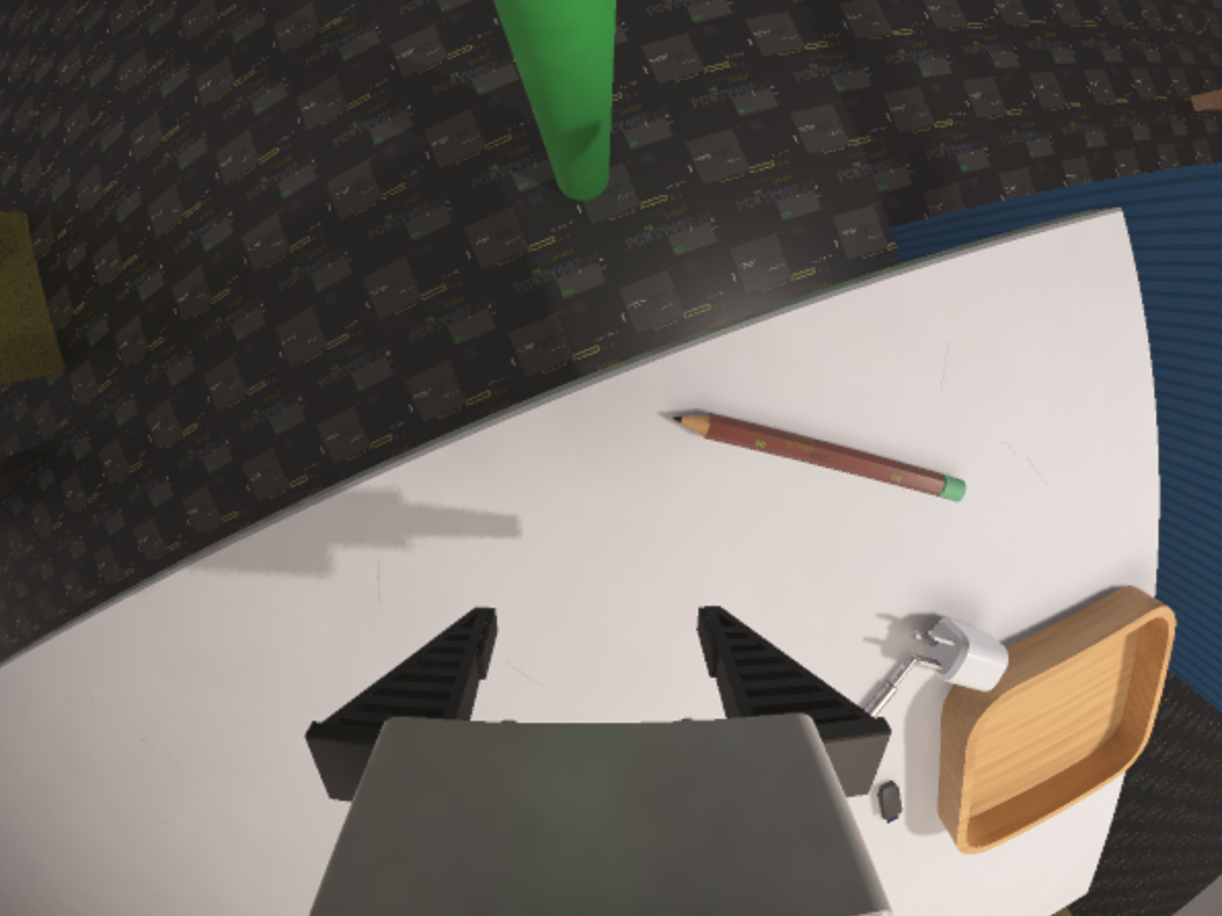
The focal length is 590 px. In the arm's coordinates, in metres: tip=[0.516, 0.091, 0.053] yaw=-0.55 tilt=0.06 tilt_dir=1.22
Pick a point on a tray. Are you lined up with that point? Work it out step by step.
Tray: at (1054, 719)
Spot straight below the gripper: (598, 542)
Gap right in the image ≈ 0.275 m
Gap up in the image ≈ -0.125 m
Image right, in the arm's axes = (cos(yaw), sin(yaw)) = (cos(-0.55), sin(-0.55)) = (0.853, -0.523)
Image up, in the arm's axes = (-sin(yaw), cos(yaw)) = (0.523, 0.853)
Move = gap right × image right + gap up × image up = 0.275 × (0.853, -0.523) + (-0.125) × (0.523, 0.853) = (0.169, -0.250) m
New position = tip + move = (0.516, 0.091) + (0.169, -0.250) = (0.685, -0.159) m
Distance to move = √(0.169² + (-0.250)²) = 0.302 m
Lined up (within 0.02 m)? 0.302 ≥ 0.02, so no
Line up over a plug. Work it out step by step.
Plug: at (888, 689)
Spot straight below the gripper: (598, 542)
Gap right in the image ≈ 0.138 m
Gap up in the image ≈ -0.077 m
Image right, in the arm's axes = (cos(yaw), sin(yaw)) = (cos(-0.55), sin(-0.55)) = (0.853, -0.523)
Image up, in the arm's axes = (-sin(yaw), cos(yaw)) = (0.523, 0.853)
Move = gap right × image right + gap up × image up = 0.138 × (0.853, -0.523) + (-0.077) × (0.523, 0.853) = (0.077, -0.138) m
New position = tip + move = (0.516, 0.091) + (0.077, -0.138) = (0.593, -0.047) m
Distance to move = √(0.077² + (-0.138)²) = 0.158 m
Lined up before moving (within 0.02 m)? 0.158 ≥ 0.02, so no
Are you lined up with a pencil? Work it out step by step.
Pencil: at (822, 454)
Spot straight below the gripper: (598, 542)
Gap right in the image ≈ 0.086 m
Gap up in the image ≈ 0.038 m
Image right, in the arm's axes = (cos(yaw), sin(yaw)) = (cos(-0.55), sin(-0.55)) = (0.853, -0.523)
Image up, in the arm's axes = (-sin(yaw), cos(yaw)) = (0.523, 0.853)
Move = gap right × image right + gap up × image up = 0.086 × (0.853, -0.523) + 0.038 × (0.523, 0.853) = (0.093, -0.013) m
New position = tip + move = (0.516, 0.091) + (0.093, -0.013) = (0.609, 0.078) m
Distance to move = √(0.093² + (-0.013)²) = 0.094 m
Lined up (within 0.02 m)? 0.094 ≥ 0.02, so no
